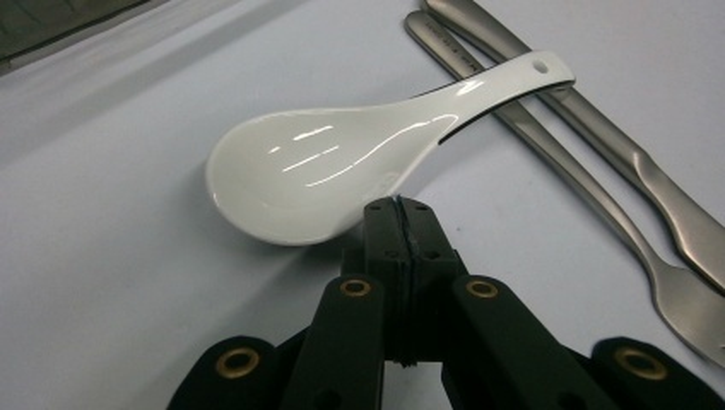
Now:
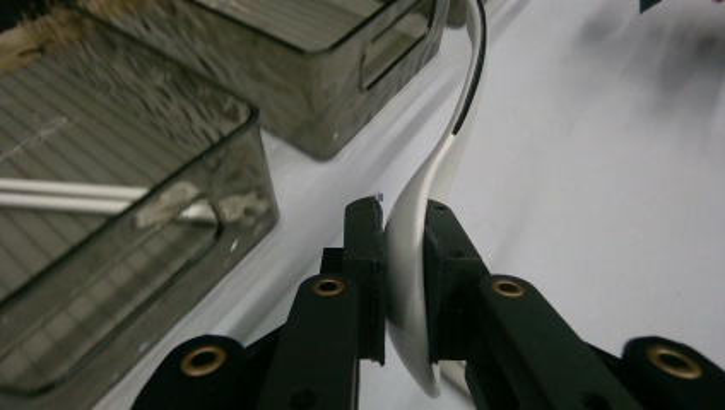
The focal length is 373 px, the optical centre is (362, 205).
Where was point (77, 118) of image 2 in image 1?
out of view
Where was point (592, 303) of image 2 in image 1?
[662, 80]
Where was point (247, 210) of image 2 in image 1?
out of view
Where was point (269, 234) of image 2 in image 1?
out of view
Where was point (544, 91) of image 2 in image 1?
out of view
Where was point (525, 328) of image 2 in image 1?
on the gripper
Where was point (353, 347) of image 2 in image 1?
on the gripper
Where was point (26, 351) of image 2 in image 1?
out of view
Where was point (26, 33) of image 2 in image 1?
out of view
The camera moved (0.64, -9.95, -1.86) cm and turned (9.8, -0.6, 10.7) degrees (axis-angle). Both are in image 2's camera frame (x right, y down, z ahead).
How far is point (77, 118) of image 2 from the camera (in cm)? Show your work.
Same point in image 1: out of view, so can't triangulate
Estimated depth ≈ 24.3 cm
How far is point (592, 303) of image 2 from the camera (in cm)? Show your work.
Same point in image 1: (662, 80)
Lens distortion: small
Without the rotation = (662, 80) rotated by (-9.8, 0.6, -10.7) degrees = (631, 96)
Shift in y = 96 − 303 = -207 px
Pixels from centre = 96 − 205 = -109 px
Depth = (focal length × move down − pixels from centre × move ahead) / shift = (373 × (-9.95) − (-109) × (-1.86)) / (-207) = (-3711.35 − 202.74) / (-207) = -3914.09 / (-207) = 18.9 cm
